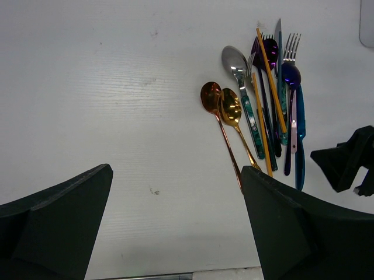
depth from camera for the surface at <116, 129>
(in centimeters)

Roughly 38 centimeters.

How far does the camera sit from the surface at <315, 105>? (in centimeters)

Depth: 42 centimeters.

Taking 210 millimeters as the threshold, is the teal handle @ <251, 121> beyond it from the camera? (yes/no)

Yes.

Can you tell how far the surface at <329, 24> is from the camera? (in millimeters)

432 millimeters.

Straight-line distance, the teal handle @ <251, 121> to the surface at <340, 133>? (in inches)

Just about 7 inches.

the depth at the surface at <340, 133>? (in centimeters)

The camera is 43 centimeters from the surface at <340, 133>.

